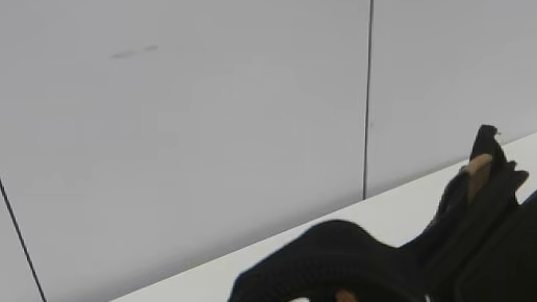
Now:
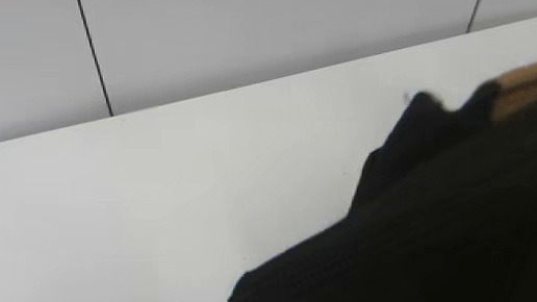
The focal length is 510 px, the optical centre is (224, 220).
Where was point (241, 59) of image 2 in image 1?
[171, 251]
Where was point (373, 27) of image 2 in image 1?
[282, 207]
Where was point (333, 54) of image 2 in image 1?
[254, 234]
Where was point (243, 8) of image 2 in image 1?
[165, 209]
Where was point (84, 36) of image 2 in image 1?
[20, 255]
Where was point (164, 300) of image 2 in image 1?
out of view
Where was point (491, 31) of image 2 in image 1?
[383, 195]
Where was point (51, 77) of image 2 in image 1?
out of view
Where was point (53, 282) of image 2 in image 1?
out of view
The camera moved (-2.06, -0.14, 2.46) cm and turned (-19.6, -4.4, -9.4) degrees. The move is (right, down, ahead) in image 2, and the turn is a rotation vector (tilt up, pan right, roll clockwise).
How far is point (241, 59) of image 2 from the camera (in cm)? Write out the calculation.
Same point in image 1: (171, 251)
Lens distortion: small
Corrected for the turn = (171, 251) rotated by (19.6, 4.4, 9.4) degrees = (219, 67)
Parallax in x = 219 - 241 = -22 px
Pixels from centre = 219 - 224 = -5 px
Depth = (focal length × move right - pixels from centre × move ahead) / parallax = (510 × (-2.06) - (-5) × 2.46) / (-22) = (-1050.6 - (-12.3)) / (-22) = -1038.3 / (-22) = 47.2 cm
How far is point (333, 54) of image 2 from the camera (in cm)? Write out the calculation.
Same point in image 1: (254, 234)
Lens distortion: small
Corrected for the turn = (254, 234) rotated by (19.6, 4.4, 9.4) degrees = (308, 63)
Parallax in x = 308 - 333 = -25 px
Pixels from centre = 308 - 224 = 84 px
Depth = (focal length × move right - pixels from centre × move ahead) / parallax = (510 × (-2.06) - 84 × 2.46) / (-25) = (-1050.6 - 206.64) / (-25) = -1257.24 / (-25) = 50.3 cm
